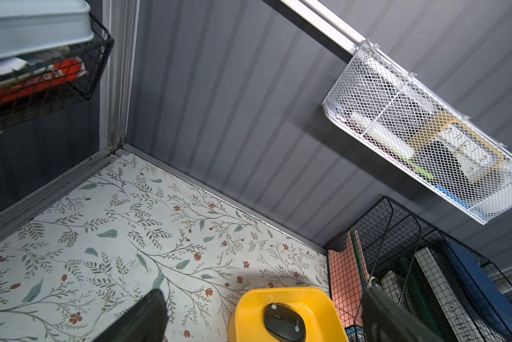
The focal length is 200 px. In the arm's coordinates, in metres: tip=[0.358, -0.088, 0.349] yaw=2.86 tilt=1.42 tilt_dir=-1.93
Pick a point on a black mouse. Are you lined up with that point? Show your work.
Black mouse: at (284, 325)
Where the gripper would land if lowered vertically: below the picture
Offset right in the picture ≈ 0.205 m
Offset up in the picture ≈ 0.120 m
Picture right, in the arm's axes = (cos(yaw), sin(yaw)) = (cos(2.86), sin(2.86)) = (-0.961, 0.278)
Picture up, in the arm's axes = (-sin(yaw), cos(yaw)) = (-0.278, -0.961)
Move = offset right × picture right + offset up × picture up = 0.205 × (-0.961, 0.278) + 0.120 × (-0.278, -0.961) = (-0.230, -0.058) m
New position = tip + move = (0.358, -0.088) + (-0.230, -0.058) = (0.128, -0.146) m
Distance to move = √((-0.230)² + (-0.058)²) = 0.237 m
Lined up (within 0.02 m)? 0.237 ≥ 0.02, so no
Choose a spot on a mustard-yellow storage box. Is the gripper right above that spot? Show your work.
Mustard-yellow storage box: at (254, 331)
Where the gripper would land if lowered vertically: below the picture
Offset right in the picture ≈ 0.150 m
Offset up in the picture ≈ 0.109 m
Picture right, in the arm's axes = (cos(yaw), sin(yaw)) = (cos(2.86), sin(2.86)) = (-0.961, 0.278)
Picture up, in the arm's axes = (-sin(yaw), cos(yaw)) = (-0.278, -0.961)
Move = offset right × picture right + offset up × picture up = 0.150 × (-0.961, 0.278) + 0.109 × (-0.278, -0.961) = (-0.174, -0.063) m
New position = tip + move = (0.358, -0.088) + (-0.174, -0.063) = (0.184, -0.151) m
Distance to move = √((-0.174)² + (-0.063)²) = 0.185 m
Lined up (within 0.02 m)? 0.185 ≥ 0.02, so no
